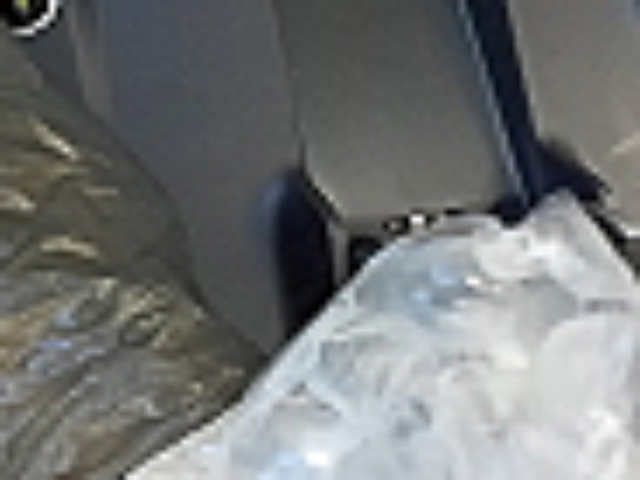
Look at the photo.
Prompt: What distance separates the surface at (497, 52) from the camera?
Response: 54.3 centimetres.

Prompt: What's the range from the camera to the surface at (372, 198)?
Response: 45.9 centimetres.

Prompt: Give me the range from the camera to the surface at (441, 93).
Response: 51.9 centimetres.

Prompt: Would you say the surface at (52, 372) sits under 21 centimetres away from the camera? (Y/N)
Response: Y.

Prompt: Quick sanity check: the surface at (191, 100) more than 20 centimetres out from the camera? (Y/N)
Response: Y.

